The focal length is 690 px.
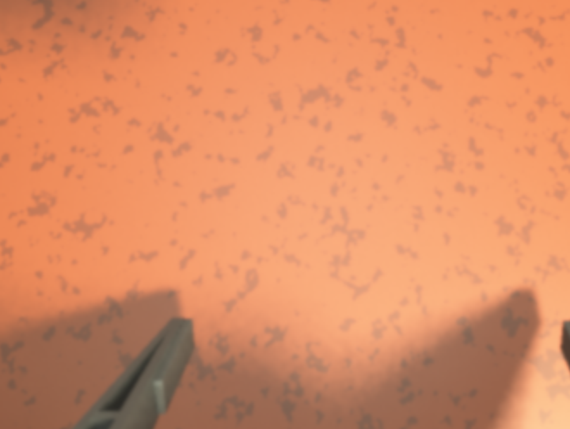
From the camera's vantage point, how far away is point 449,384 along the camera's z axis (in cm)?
14.3

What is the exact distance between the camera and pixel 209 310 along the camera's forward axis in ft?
0.501

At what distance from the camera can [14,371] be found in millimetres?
154

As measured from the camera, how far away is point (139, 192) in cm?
16.1

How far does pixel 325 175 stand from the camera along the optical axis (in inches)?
6.19

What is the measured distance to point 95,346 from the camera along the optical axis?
15.4 cm
